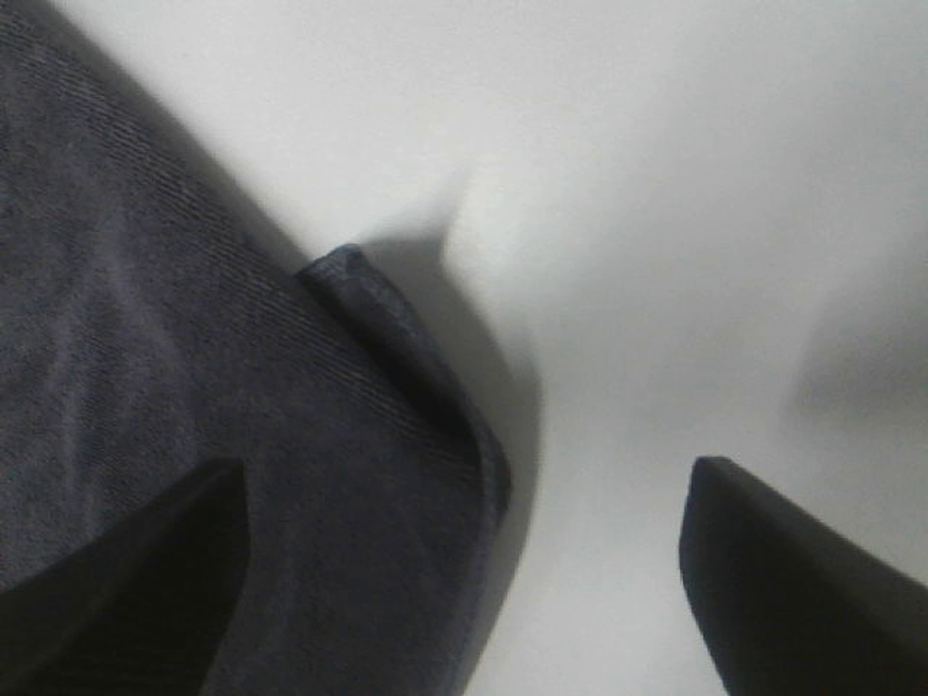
**How far from the tips of my gripper is the towel at pixel [176, 377]?**
Approximately 109 millimetres

